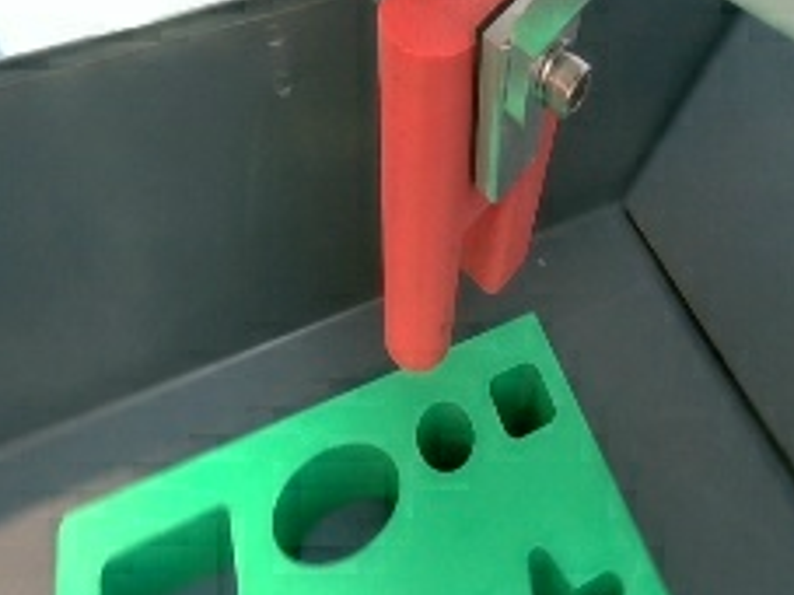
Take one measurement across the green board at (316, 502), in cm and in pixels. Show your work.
True size ≈ 22.4 cm
Endpoints: (99, 502), (620, 502)
Size in pixels = 620 - 99 = 521 px
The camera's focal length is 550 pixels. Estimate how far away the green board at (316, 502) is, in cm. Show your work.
Distance = focal length × true size / size in pixels = 550 × 22.4 / 521 = 23.6 cm
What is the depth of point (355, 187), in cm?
31.5
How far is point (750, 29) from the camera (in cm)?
33.7
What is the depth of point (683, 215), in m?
0.352
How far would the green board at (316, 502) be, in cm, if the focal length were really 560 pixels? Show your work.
Distance = focal length × true size / size in pixels = 560 × 22.4 / 521 = 24.1 cm
